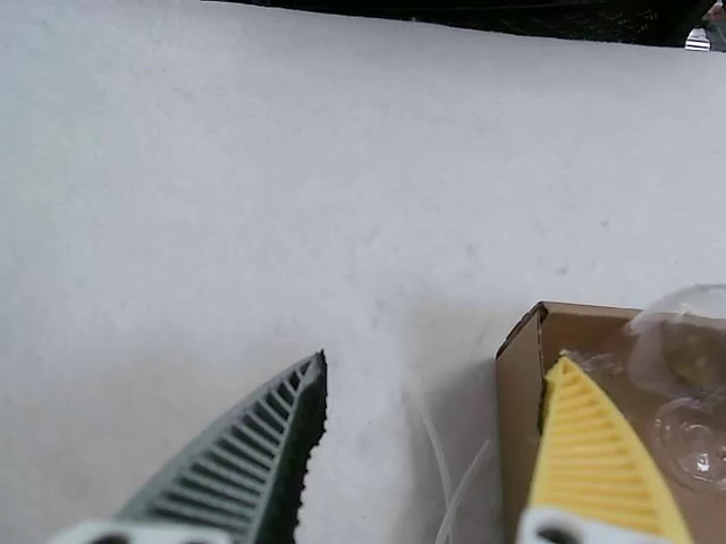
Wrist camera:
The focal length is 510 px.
At what distance from the camera does pixel (x=229, y=142) appear?
a: 4.8 inches b: 8.9 inches
b
If I'm looking through this camera, how far away is pixel (x=256, y=241)?
a: 14.2 inches b: 8.2 inches
b
What's the camera depth reading for pixel (x=78, y=133)?
a: 8.6 inches b: 4.7 inches
a
Depth to pixel (x=433, y=206), please.
a: 9.0 inches b: 4.7 inches
a
what depth is pixel (x=433, y=280) at
a: 35.9 inches b: 17.4 inches c: 8.4 inches d: 4.1 inches
c
Give me the depth of pixel (x=437, y=209).
a: 5.0 inches b: 9.0 inches
b
Please tell me the depth of pixel (x=60, y=116) as seen from the camera.
a: 18.9 inches b: 8.7 inches
b
